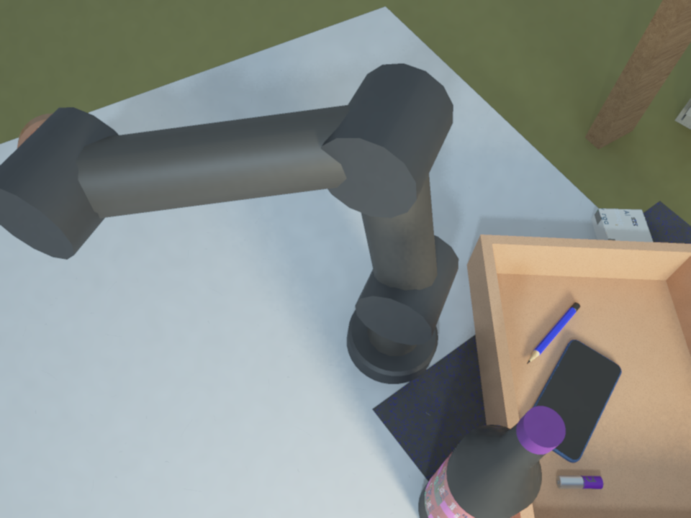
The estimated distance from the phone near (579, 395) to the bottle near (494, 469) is 32.1 centimeters.
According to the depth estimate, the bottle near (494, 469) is 49.0 centimeters from the camera.
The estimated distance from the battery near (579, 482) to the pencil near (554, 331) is 19.3 centimeters.
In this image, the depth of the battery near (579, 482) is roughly 69.7 centimeters.
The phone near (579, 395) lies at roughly 76.1 centimeters from the camera.
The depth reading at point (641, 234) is 88.5 centimeters.
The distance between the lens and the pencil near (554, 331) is 80.6 centimeters.
